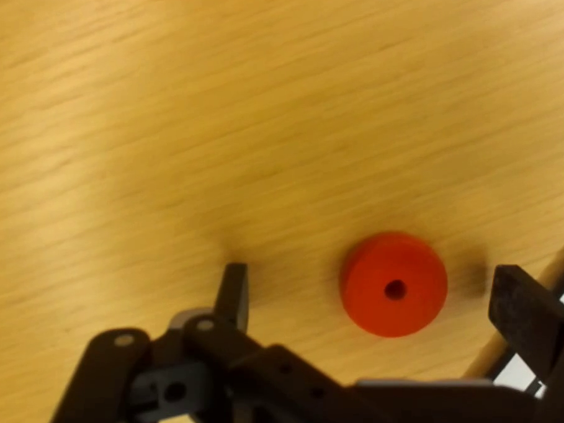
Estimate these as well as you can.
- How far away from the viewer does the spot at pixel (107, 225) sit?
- 15.4cm.
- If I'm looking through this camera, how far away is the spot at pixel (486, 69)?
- 14.5cm.
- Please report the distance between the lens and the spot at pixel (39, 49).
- 14.0cm.
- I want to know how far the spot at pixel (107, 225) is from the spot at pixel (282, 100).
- 7.2cm.
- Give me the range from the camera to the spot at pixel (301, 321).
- 16.5cm.
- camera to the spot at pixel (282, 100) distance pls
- 14.6cm.
